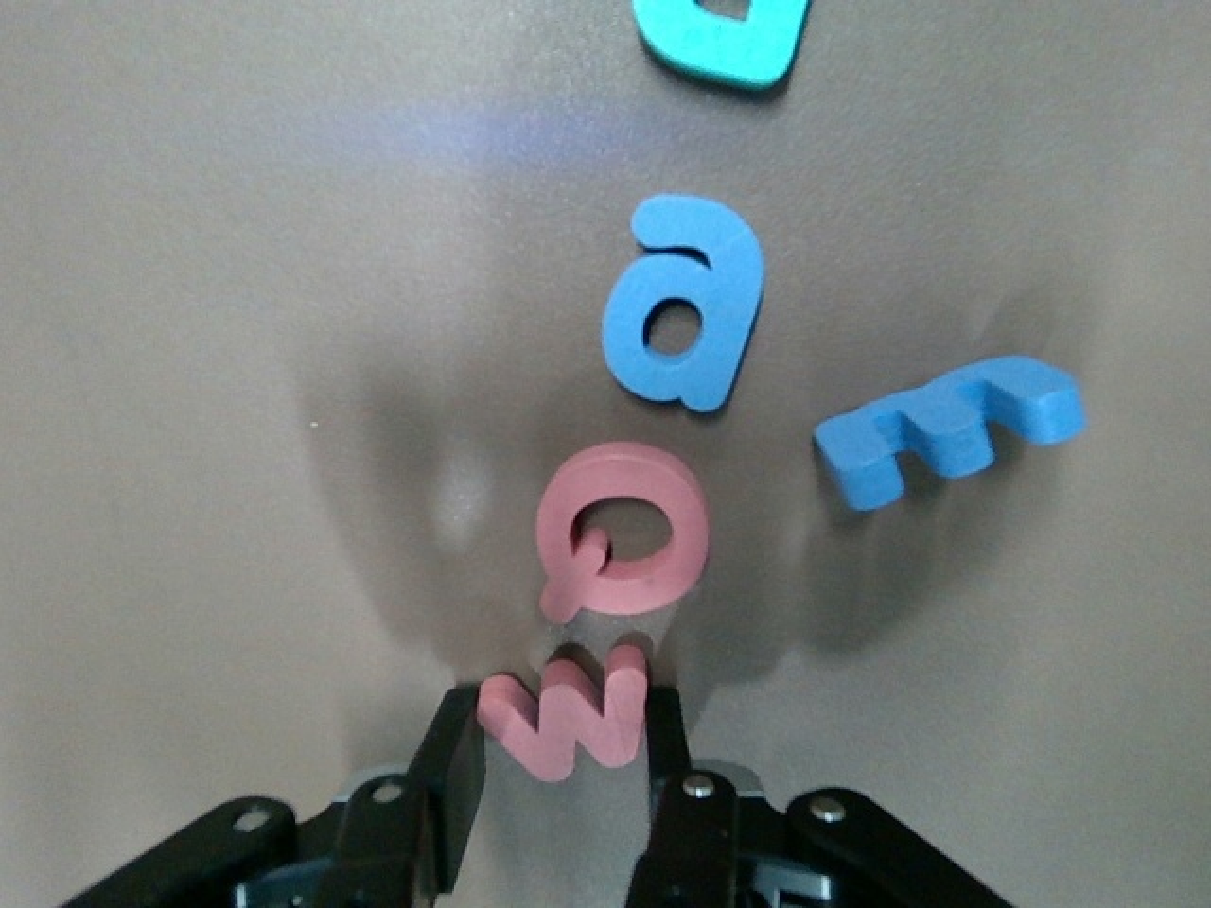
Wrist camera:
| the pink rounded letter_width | 0.031 meters. |
